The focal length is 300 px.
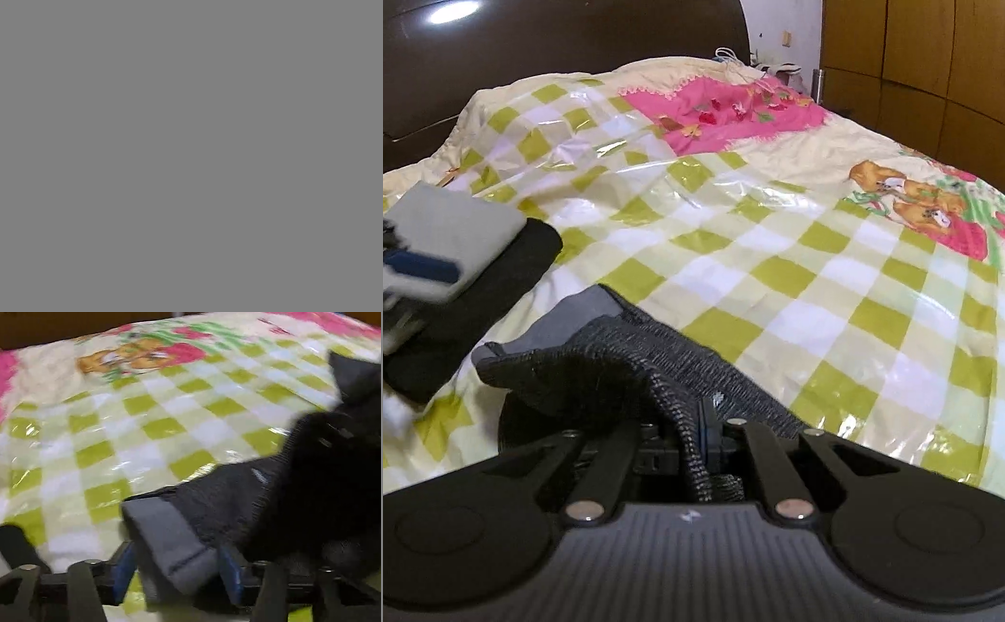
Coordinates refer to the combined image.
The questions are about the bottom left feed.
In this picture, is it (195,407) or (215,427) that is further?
(195,407)

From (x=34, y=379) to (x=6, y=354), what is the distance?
16.62 inches

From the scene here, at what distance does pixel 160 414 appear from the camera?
0.489 meters

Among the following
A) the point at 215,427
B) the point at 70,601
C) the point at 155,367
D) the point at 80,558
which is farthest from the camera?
the point at 155,367

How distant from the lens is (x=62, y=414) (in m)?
0.503

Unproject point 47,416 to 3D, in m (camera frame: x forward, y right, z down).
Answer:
(0.486, -0.256, -0.093)

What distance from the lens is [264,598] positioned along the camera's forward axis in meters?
0.074

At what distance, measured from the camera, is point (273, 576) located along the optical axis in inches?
3.36

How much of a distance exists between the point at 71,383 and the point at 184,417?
38.3cm

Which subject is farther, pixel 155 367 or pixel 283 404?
pixel 155 367

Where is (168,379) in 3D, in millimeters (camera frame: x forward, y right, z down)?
(609, -45, -186)

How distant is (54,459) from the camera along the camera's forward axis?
42.0cm

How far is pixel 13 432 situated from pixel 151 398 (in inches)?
10.12

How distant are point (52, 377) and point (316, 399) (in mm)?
674

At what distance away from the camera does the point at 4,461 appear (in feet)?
1.226

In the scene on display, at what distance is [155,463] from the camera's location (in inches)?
14.99

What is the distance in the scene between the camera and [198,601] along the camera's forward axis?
0.230m
